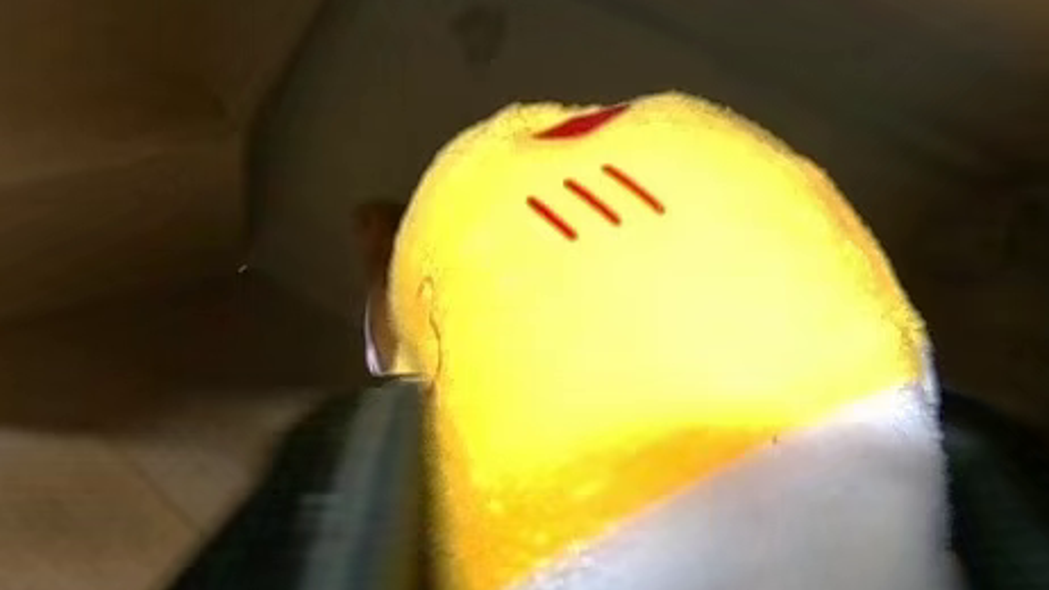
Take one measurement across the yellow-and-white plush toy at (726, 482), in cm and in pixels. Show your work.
True size ≈ 4.3 cm
Edges: (439, 507), (944, 464)
Size in pixels = √((944 - 439)² + (507 - 464)²) = 507 px
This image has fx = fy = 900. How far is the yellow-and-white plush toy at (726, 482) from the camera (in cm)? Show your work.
Distance = focal length × true size / size in pixels = 900 × 4.3 / 507 = 7.6 cm
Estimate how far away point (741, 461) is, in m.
0.071
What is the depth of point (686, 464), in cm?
7.1
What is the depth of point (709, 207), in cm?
8.3
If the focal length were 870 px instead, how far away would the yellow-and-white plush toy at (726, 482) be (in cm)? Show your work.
Distance = focal length × true size / size in pixels = 870 × 4.3 / 507 = 7.4 cm
